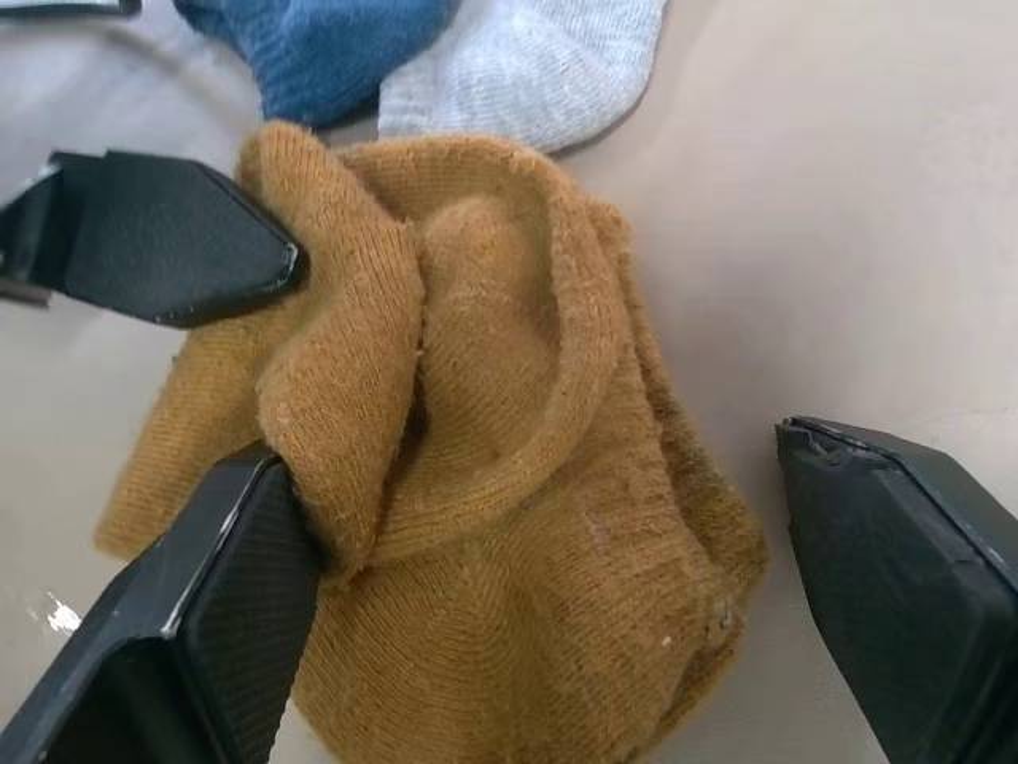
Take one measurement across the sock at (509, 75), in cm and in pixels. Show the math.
Physical span ≈ 5.7 cm
Opposite edges: (388, 75), (649, 75)
Apparent span = 649 − 388 = 261 px
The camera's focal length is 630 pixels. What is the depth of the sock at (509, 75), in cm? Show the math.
Depth = focal length × physical span ÷ apparent span = 630 × 5.7 ÷ 261 = 13.8 cm
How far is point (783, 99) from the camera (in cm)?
12.2
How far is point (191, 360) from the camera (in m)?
0.106
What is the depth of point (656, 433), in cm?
9.2
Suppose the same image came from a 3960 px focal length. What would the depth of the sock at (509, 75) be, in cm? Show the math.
Depth = focal length × physical span ÷ apparent span = 3960 × 5.7 ÷ 261 = 86.5 cm
